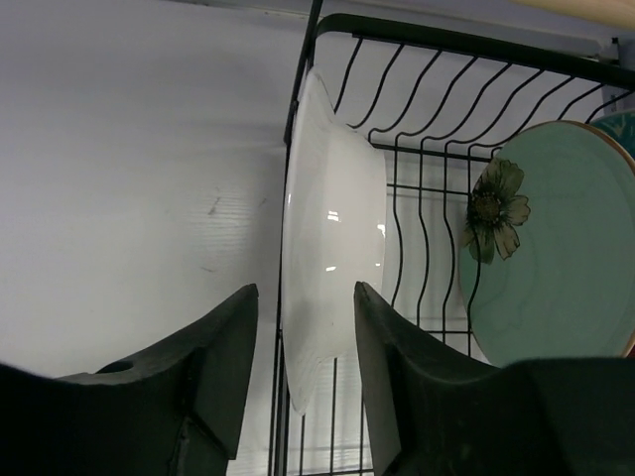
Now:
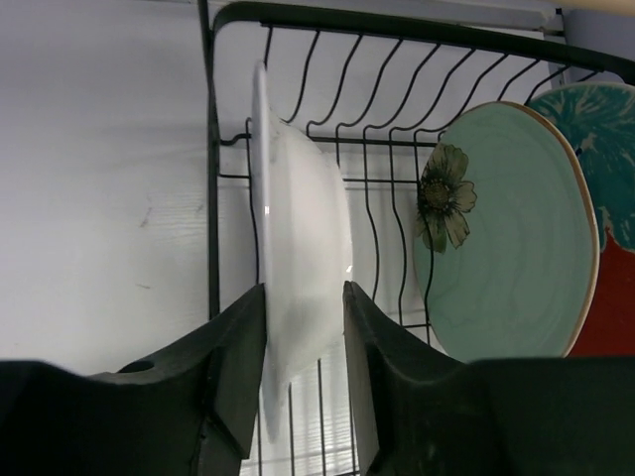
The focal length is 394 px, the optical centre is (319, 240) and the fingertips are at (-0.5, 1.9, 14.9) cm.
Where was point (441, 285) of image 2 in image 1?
[485, 294]
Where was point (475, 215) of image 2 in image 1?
[527, 228]
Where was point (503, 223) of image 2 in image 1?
[556, 236]
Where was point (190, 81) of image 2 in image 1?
[270, 85]
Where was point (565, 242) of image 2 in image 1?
[622, 257]
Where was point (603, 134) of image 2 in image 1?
out of view
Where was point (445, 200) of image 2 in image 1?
[496, 213]
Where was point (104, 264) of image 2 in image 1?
[173, 246]
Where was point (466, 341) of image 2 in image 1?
[508, 349]
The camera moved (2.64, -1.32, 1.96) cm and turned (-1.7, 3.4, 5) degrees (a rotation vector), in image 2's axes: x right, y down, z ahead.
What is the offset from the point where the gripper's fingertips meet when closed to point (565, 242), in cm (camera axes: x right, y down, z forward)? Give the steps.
Same point in image 1: (622, 257)
Lens distortion: small
Corrected for the turn = (622, 257) rotated by (1.7, -3.4, -5) degrees = (586, 220)
Shift in y = 220 - 242 = -22 px
Pixels from centre = 220 - 240 = -20 px
Depth = (focal length * move down - pixels from centre * move ahead) / shift = (394 * (-1.32) - (-20) * 1.96) / (-22) = (-520.08 - (-39.2)) / (-22) = -480.88 / (-22) = 21.9 cm
Right of the camera = (x - centre x) * depth / focal length = (565 - 319) * 21.9 / 394 = 13.7 cm
Down from the camera = (y - centre y) * depth / focal length = (242 - 240) * 21.9 / 394 = 0.1 cm
Offset = (right, down, depth) - fingertips = (13.7, 0.1, 21.9) - (-0.5, 1.9, 14.9) = (14.2, -1.8, 7.0) cm
Would closing now pinch that exact spot? no
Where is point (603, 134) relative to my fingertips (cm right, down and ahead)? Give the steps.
Same point in image 1: out of view, so can't triangulate
Estimated depth ~ 26.3 cm
Right of the camera ~ 19.3 cm
Down from the camera ~ -7.2 cm
Offset = (right, down, depth) - fingertips = (19.3, -7.2, 26.3) - (-0.5, 1.9, 14.9) = (19.8, -9.1, 11.4) cm
Would closing now pinch that exact spot? no
